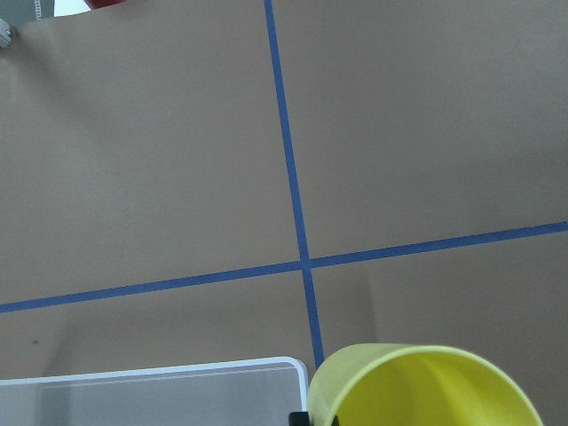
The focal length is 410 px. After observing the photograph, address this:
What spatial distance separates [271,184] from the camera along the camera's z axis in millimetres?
469

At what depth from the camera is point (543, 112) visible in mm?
441

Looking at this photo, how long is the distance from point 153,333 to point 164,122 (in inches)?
9.89

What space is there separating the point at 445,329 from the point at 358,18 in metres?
0.37

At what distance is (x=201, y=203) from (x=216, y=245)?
0.05 m

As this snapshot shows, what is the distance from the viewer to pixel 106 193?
0.50 meters

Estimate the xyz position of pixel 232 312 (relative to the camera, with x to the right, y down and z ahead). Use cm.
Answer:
(-5.6, 10.4, 43.9)

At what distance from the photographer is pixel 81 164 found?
514mm

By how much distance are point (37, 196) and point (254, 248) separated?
286 millimetres

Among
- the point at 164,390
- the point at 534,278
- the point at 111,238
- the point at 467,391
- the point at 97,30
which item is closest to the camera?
the point at 467,391

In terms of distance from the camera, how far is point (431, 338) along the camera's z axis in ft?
1.32

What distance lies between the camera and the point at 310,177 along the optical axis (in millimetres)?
463

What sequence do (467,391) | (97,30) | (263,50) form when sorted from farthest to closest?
(97,30)
(263,50)
(467,391)

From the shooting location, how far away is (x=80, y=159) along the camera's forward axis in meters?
0.52

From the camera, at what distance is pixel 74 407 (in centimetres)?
43.7

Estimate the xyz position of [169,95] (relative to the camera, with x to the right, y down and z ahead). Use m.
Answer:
(-0.144, -0.151, 0.519)

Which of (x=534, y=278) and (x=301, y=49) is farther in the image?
(x=301, y=49)

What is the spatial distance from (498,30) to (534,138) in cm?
13.7

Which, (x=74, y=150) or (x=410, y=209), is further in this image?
(x=74, y=150)

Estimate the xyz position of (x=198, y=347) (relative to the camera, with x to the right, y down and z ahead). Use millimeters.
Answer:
(-91, 139, 436)

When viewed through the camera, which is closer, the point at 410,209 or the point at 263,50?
the point at 410,209

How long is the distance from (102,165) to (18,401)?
0.28 metres

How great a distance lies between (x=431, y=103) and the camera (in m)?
0.46
